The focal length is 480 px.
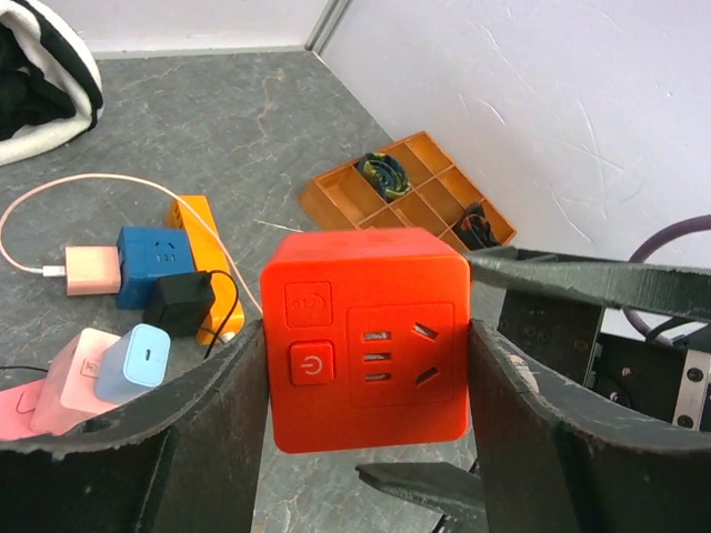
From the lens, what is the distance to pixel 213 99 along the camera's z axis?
708mm

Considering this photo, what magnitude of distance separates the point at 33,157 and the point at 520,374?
1.865 feet

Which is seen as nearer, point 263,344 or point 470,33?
point 263,344

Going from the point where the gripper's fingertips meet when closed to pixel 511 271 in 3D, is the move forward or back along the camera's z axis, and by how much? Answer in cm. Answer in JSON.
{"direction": "forward", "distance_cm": 3.9}

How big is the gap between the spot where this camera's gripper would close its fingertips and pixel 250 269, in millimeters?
443

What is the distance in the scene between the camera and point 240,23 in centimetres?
79.3

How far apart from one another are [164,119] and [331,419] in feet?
1.97

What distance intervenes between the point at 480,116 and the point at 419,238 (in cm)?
76.3

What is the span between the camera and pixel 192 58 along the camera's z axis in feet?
2.41

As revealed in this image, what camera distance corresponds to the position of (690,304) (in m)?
0.18

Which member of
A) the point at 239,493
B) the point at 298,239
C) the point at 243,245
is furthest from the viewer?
the point at 243,245

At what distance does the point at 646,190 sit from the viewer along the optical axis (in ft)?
2.41

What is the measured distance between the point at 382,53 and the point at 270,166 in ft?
1.24

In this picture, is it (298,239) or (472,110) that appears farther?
(472,110)

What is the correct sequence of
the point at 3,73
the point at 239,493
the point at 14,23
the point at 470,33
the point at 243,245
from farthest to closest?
the point at 470,33, the point at 243,245, the point at 3,73, the point at 14,23, the point at 239,493

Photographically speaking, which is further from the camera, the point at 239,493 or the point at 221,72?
the point at 221,72

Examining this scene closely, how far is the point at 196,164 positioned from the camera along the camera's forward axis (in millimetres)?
621

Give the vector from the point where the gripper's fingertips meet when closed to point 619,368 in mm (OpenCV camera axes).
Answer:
(115, 27, 62)

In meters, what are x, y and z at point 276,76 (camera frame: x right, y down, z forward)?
(-0.135, -0.325, 0.825)

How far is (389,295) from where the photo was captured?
0.13 meters

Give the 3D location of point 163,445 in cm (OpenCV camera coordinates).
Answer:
(-2.6, 2.4, 6.6)

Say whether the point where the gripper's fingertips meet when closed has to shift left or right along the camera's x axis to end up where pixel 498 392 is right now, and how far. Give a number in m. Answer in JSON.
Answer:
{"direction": "right", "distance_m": 0.026}

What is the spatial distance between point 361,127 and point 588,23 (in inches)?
15.67

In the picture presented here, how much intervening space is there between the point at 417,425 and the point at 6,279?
1.435ft

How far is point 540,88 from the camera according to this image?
0.77m

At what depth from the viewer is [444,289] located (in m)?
0.13

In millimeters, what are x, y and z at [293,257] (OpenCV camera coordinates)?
(-17, -3, 135)
